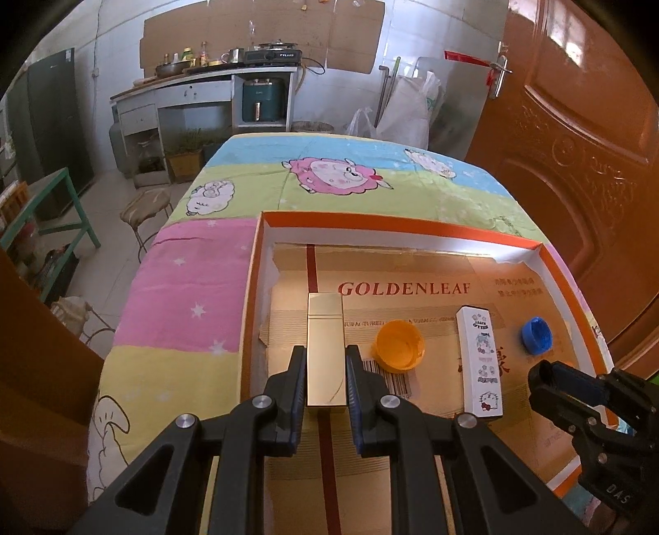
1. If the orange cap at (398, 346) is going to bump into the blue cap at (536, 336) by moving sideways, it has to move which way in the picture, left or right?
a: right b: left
a
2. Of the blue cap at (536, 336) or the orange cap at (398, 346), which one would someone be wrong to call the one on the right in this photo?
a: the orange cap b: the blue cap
a
